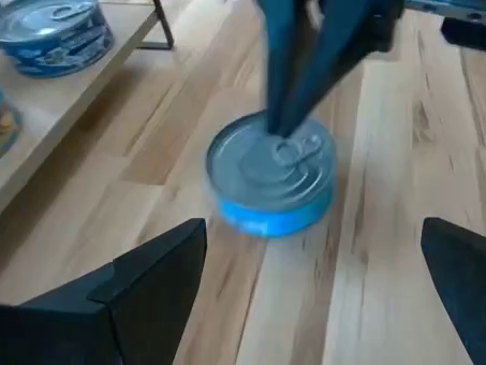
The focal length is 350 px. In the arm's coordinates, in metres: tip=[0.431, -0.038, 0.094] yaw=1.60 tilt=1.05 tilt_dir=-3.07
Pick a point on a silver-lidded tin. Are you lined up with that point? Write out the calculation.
Silver-lidded tin: at (270, 172)
Where the gripper would land if lowered straight down: (320, 333)
Error right in the image ≈ -0.023 m
Error up in the image ≈ 0.073 m
Image right, in the arm's axes = (cos(yaw), sin(yaw)) = (cos(1.60), sin(1.60)) = (-0.029, 1.000)
Image up, in the arm's axes = (-sin(yaw), cos(yaw)) = (-1.000, -0.029)
Move = error right × image right + error up × image up = -0.023 × (-0.029, 1.000) + 0.073 × (-1.000, -0.029) = (-0.072, -0.025) m
New position = tip + move = (0.431, -0.038) + (-0.072, -0.025) = (0.359, -0.063) m
Distance to move = √((-0.072)² + (-0.025)²) = 0.076 m
Lined up (within 0.02 m)? 0.076 ≥ 0.02, so no
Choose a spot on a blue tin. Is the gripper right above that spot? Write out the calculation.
Blue tin: at (52, 32)
Where the gripper would land if lowered straight down: (320, 333)
Error right in the image ≈ -0.188 m
Error up in the image ≈ 0.191 m
Image right, in the arm's axes = (cos(yaw), sin(yaw)) = (cos(1.60), sin(1.60)) = (-0.029, 1.000)
Image up, in the arm's axes = (-sin(yaw), cos(yaw)) = (-1.000, -0.029)
Move = error right × image right + error up × image up = -0.188 × (-0.029, 1.000) + 0.191 × (-1.000, -0.029) = (-0.186, -0.194) m
New position = tip + move = (0.431, -0.038) + (-0.186, -0.194) = (0.245, -0.232) m
Distance to move = √((-0.186)² + (-0.194)²) = 0.269 m
Lined up (within 0.02 m)? 0.269 ≥ 0.02, so no
